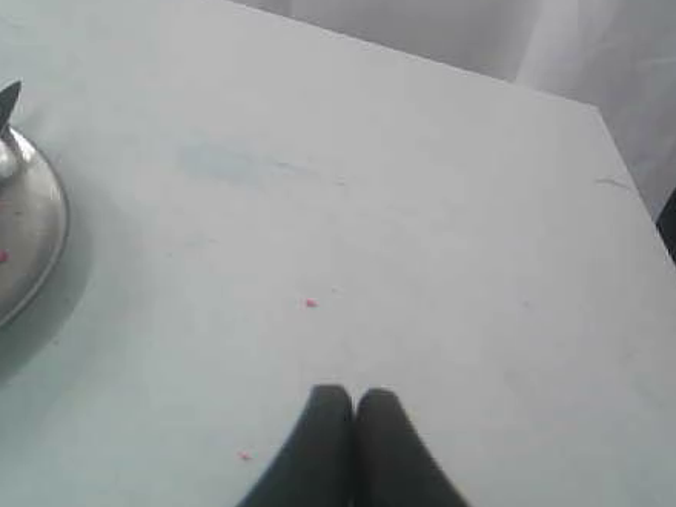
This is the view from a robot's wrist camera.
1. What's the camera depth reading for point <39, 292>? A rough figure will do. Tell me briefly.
The z-distance from the camera to point <39, 292> is 0.36 metres.
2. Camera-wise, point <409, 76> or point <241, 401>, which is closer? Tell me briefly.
Measured from the camera, the closer of point <409, 76> and point <241, 401> is point <241, 401>.
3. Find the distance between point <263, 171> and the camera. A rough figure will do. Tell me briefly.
Point <263, 171> appears at a camera distance of 0.51 metres.
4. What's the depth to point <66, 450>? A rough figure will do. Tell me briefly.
In camera coordinates, point <66, 450> has a depth of 0.30 metres.
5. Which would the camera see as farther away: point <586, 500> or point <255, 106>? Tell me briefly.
Comparing point <586, 500> with point <255, 106>, the object at greater depth is point <255, 106>.
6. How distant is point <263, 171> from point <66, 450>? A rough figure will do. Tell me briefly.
A string stretched from point <66, 450> to point <263, 171> would measure 0.25 metres.
